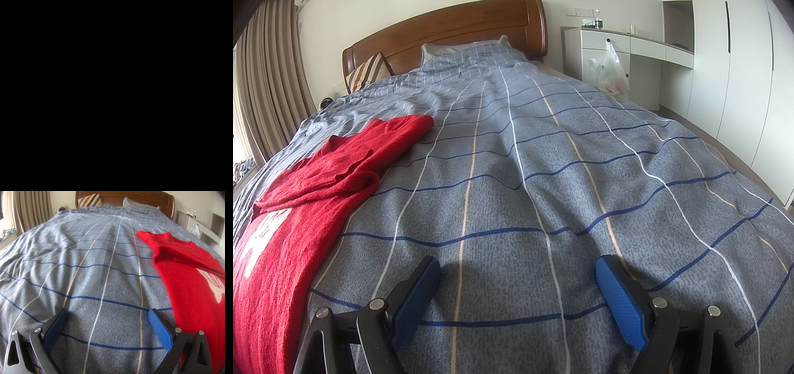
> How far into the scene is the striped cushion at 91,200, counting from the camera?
~112.4 cm
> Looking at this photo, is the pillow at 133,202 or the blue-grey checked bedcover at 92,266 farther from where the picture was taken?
The pillow
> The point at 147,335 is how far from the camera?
~7.7 cm
